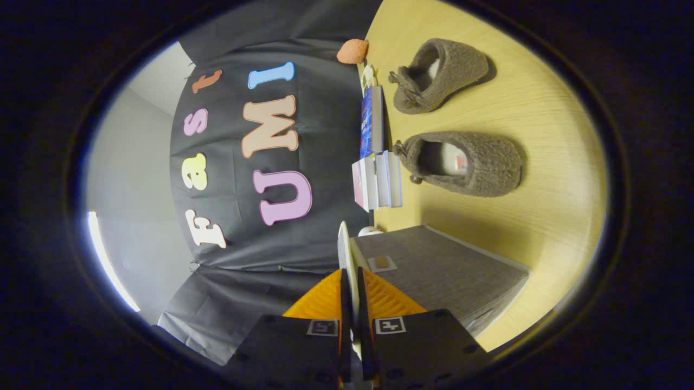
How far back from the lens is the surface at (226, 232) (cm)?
Approx. 85.7cm.
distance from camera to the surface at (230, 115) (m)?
Approx. 0.713m.
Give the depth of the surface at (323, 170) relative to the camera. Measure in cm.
Approx. 86.5cm.
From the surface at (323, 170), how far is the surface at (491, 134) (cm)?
Approx. 78.2cm.
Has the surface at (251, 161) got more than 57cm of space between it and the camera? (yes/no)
Yes.
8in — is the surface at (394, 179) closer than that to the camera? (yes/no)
No.
